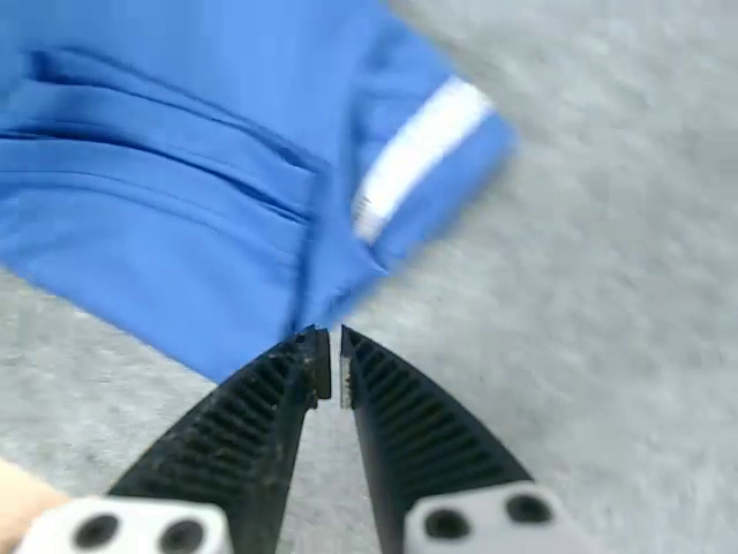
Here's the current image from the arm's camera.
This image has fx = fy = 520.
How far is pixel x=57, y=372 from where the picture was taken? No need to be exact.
8 inches
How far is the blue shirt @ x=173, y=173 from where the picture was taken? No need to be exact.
7 inches
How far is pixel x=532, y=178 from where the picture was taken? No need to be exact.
8 inches
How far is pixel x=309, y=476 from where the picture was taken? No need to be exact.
10 inches
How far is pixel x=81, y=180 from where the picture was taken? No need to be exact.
7 inches
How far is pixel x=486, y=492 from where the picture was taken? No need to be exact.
3 inches
